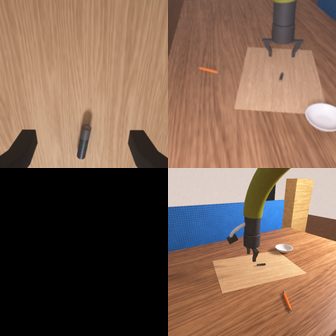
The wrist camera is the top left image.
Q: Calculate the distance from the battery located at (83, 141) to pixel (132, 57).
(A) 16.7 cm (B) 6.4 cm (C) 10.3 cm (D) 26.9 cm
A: C
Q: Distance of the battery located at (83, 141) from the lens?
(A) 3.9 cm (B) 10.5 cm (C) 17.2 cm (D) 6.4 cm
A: C
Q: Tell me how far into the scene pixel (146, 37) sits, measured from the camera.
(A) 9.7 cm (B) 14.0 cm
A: B
